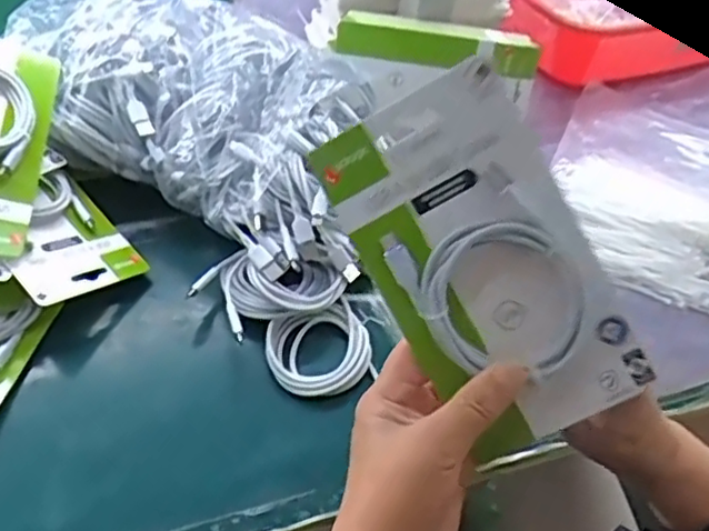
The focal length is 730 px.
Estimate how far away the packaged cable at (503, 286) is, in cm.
35.3
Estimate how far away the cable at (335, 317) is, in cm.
56.0
